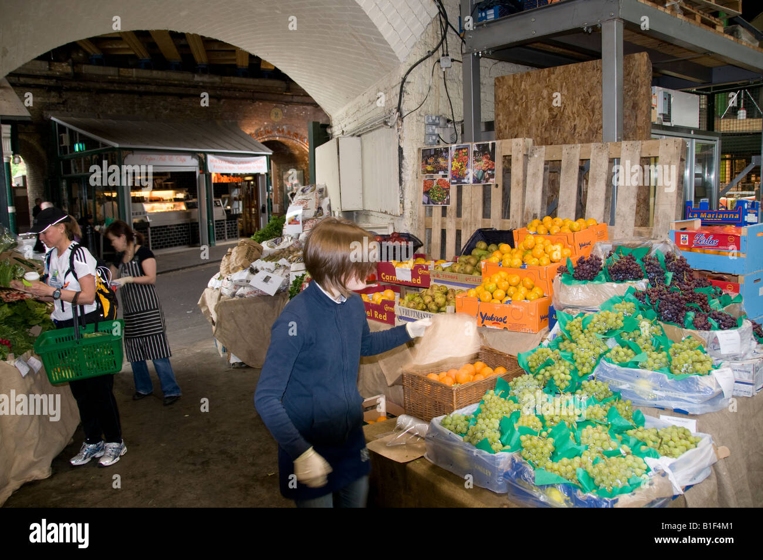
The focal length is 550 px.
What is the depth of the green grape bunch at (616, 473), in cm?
226.0
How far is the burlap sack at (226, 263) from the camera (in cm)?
709.8
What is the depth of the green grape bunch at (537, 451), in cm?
245.8
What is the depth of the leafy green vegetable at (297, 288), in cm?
620.7
